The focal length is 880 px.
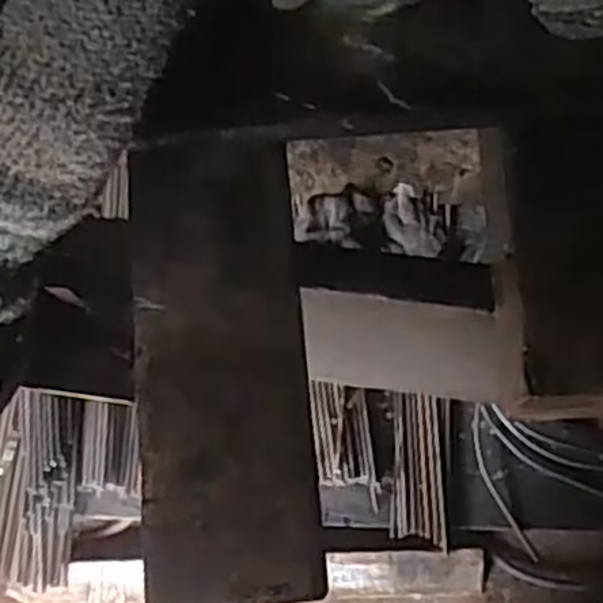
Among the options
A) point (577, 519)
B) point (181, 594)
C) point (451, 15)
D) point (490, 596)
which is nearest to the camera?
point (181, 594)

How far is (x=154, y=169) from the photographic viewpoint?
27.9 centimetres

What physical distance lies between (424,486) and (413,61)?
61.1 cm

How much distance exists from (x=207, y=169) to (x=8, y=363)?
0.090 meters

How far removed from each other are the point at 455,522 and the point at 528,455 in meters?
0.094

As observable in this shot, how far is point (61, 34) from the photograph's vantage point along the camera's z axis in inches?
7.15

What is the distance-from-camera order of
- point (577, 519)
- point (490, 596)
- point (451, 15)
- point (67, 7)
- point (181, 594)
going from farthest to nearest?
point (490, 596)
point (577, 519)
point (451, 15)
point (181, 594)
point (67, 7)

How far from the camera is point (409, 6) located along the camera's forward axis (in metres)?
0.279

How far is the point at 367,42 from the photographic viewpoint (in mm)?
275

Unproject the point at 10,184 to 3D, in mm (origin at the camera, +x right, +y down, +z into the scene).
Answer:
(-64, -26, 198)

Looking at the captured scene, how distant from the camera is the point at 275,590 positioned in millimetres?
243

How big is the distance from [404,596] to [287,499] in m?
0.948

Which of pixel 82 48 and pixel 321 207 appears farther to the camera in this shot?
pixel 321 207

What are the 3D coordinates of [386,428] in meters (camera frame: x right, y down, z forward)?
(0.081, 0.120, 0.836)

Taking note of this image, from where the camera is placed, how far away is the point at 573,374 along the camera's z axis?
0.254 m

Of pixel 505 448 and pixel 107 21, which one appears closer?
pixel 107 21

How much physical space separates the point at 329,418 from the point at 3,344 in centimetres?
56.9

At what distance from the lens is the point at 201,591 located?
0.245 m

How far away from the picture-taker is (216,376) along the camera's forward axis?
0.260m

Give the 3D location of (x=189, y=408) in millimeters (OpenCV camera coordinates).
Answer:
(-32, 31, 259)

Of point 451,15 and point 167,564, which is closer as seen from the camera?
point 167,564

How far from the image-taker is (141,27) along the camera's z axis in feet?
0.604
